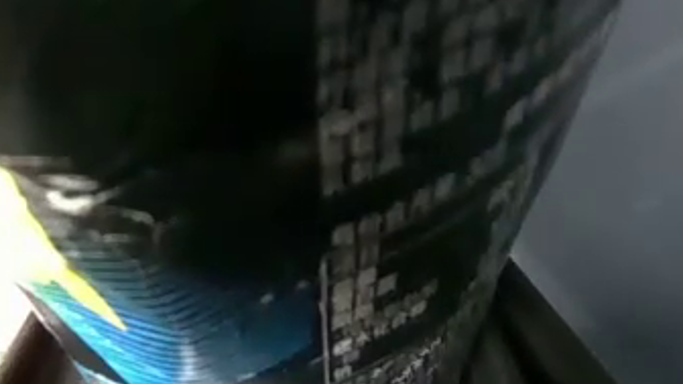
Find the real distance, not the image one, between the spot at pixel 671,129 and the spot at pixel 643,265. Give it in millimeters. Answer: 58 millimeters
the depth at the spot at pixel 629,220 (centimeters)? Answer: 23.3 centimeters
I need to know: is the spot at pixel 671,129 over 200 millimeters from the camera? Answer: yes
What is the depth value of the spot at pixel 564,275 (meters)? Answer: 0.223 meters
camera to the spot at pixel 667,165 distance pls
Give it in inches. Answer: 9.7 inches
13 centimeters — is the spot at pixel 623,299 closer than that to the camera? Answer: no
